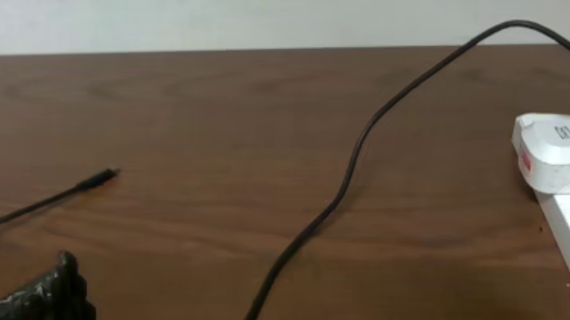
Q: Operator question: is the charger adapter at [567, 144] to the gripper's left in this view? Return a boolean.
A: False
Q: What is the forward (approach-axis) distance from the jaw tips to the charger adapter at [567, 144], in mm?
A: About 212 millimeters.
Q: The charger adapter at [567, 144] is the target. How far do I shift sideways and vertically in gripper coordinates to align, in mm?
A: Right by 160 millimeters and down by 77 millimeters.
